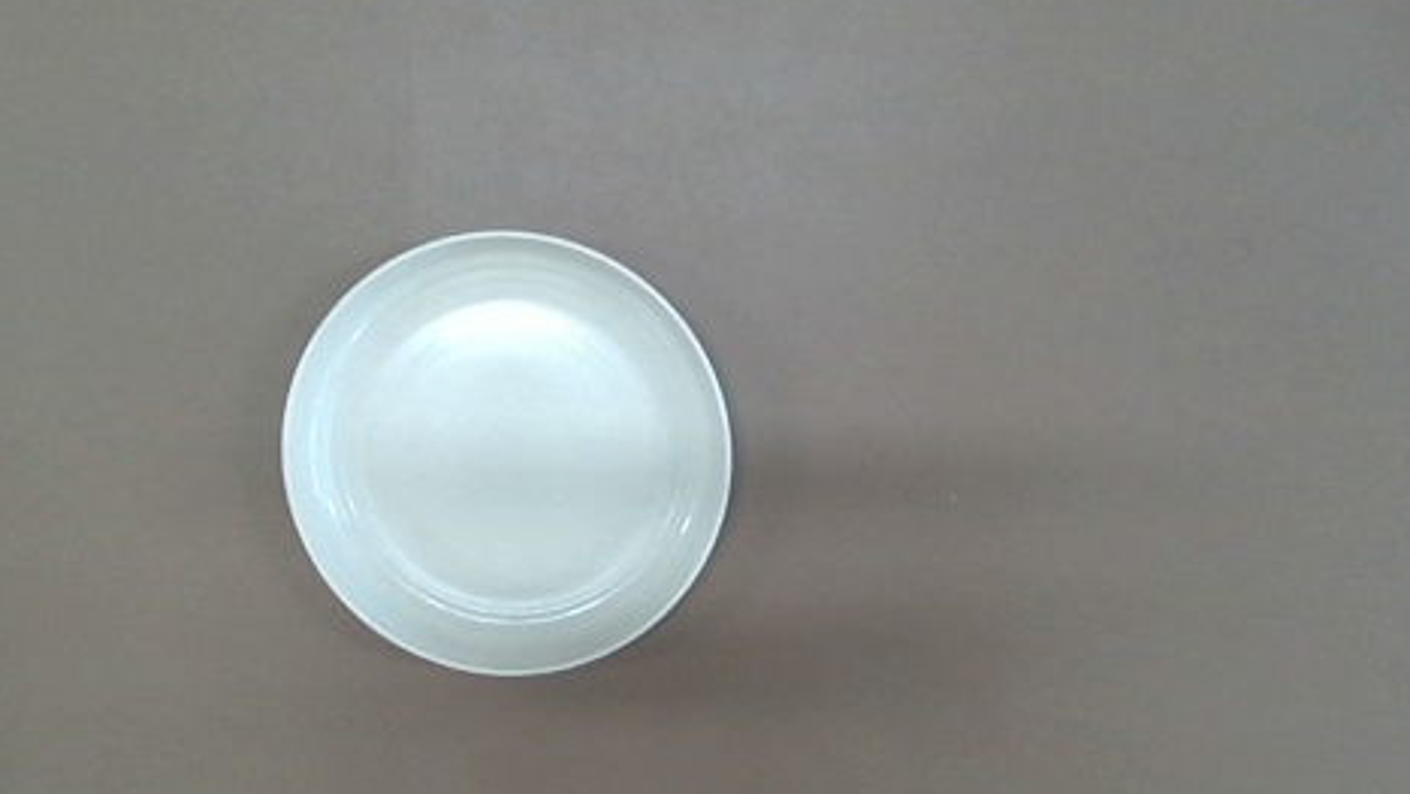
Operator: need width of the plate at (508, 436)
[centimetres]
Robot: 20 centimetres.
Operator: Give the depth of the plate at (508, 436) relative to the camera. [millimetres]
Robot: 532 millimetres.
